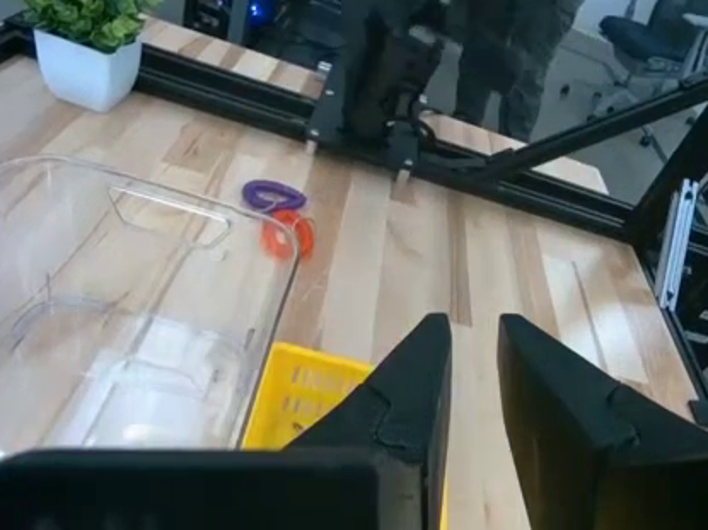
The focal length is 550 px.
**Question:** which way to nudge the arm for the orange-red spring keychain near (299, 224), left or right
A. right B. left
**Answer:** B

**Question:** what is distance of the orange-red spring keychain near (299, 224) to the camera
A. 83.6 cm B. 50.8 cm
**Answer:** B

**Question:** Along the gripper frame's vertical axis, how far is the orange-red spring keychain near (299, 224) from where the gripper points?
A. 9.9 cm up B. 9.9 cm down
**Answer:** B

